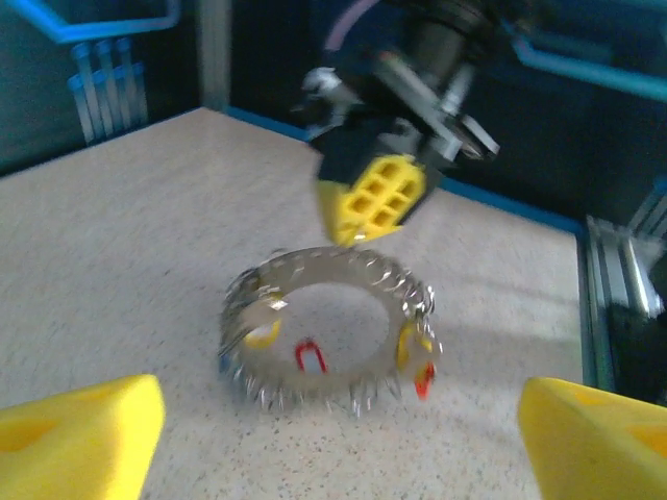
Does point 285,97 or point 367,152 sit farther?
point 285,97

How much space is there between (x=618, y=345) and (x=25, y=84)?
76.9cm

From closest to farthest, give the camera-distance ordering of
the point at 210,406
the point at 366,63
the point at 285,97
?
the point at 366,63
the point at 210,406
the point at 285,97

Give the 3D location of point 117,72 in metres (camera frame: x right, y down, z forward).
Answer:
(-0.338, -0.277, 0.628)

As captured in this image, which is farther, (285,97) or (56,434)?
(285,97)

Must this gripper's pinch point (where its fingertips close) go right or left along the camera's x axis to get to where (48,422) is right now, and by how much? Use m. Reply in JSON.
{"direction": "left", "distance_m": 0.052}

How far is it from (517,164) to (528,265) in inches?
8.23

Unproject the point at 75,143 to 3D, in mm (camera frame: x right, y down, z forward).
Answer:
(-389, -160, 607)

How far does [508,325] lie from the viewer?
435mm

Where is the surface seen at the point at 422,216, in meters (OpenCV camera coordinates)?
(0.129, -0.048, 0.589)

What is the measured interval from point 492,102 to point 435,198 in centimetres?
17.3

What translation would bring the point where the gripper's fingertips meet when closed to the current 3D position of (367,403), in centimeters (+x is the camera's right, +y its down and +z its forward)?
(2.6, 9.2, 23.7)

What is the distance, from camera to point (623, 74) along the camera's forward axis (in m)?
0.534

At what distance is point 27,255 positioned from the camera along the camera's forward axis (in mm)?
411

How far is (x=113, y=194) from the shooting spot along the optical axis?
52.0 centimetres

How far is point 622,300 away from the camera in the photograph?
49.9cm

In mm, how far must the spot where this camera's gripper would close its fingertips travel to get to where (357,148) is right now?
154

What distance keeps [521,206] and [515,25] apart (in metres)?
0.493

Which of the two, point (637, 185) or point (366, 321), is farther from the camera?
point (637, 185)

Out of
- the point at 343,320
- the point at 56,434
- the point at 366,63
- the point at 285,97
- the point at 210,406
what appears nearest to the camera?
the point at 56,434

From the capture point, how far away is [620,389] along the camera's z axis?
1.247ft

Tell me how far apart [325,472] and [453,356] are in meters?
0.168

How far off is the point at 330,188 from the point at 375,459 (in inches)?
8.18

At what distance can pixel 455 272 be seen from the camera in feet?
1.623

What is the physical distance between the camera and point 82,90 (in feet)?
1.932

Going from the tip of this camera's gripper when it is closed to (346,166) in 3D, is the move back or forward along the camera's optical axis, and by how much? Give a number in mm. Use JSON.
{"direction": "forward", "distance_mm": 128}

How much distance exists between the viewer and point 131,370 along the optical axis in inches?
12.92
